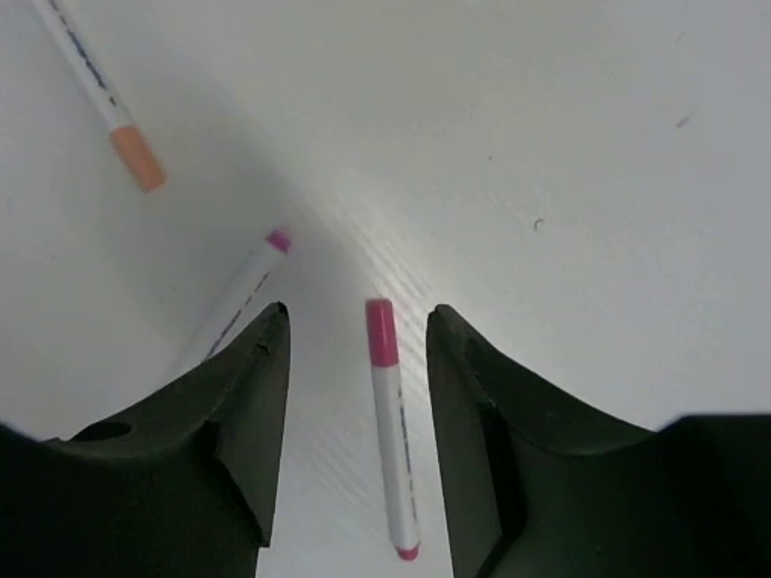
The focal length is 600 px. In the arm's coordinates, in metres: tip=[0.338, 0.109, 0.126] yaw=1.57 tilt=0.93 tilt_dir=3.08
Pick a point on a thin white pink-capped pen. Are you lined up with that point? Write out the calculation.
Thin white pink-capped pen: pixel (380, 327)
Where the gripper would land, going straight down: (341, 297)
Offset right in the picture ≈ 0.018 m
Offset up in the picture ≈ -0.015 m
Picture right, in the arm's axes = (cos(yaw), sin(yaw)) = (cos(1.57), sin(1.57)) = (0.001, 1.000)
Picture up, in the arm's axes = (-sin(yaw), cos(yaw)) = (-1.000, 0.001)
Move = offset right × picture right + offset up × picture up = 0.018 × (0.001, 1.000) + (-0.015) × (-1.000, 0.001) = (0.015, 0.018) m
New position = tip + move = (0.338, 0.109) + (0.015, 0.018) = (0.353, 0.127) m
Distance to move = √(0.015² + 0.018²) = 0.023 m
Lined up (within 0.02 m)? 0.023 ≥ 0.02, so no
